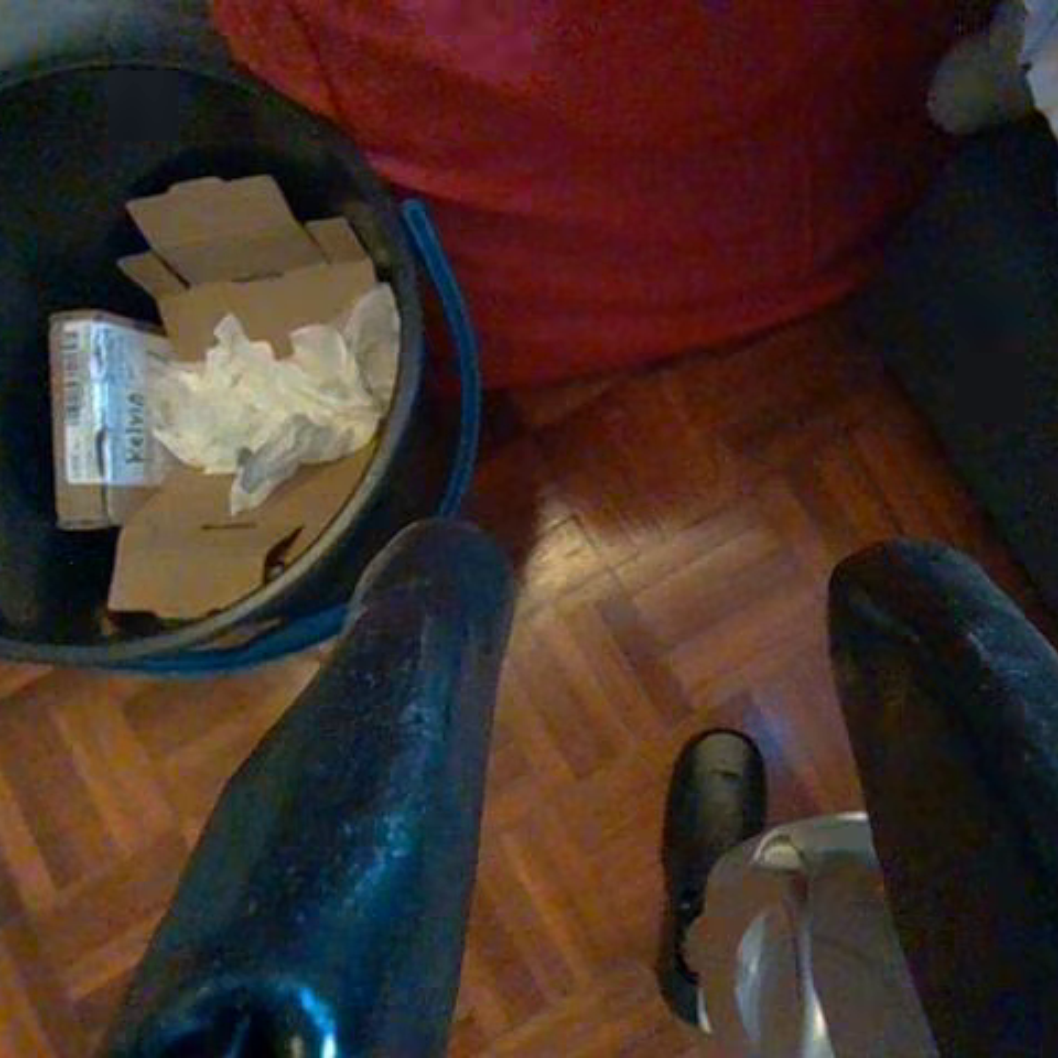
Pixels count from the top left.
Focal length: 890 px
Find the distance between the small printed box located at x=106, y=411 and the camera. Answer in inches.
About 21.1 inches from the camera.
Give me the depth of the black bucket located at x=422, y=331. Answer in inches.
It's 16.3 inches away.
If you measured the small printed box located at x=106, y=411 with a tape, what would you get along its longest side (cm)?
12.8 centimetres.
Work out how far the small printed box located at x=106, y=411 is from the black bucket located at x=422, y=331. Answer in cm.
Straight line: 24.8 centimetres.
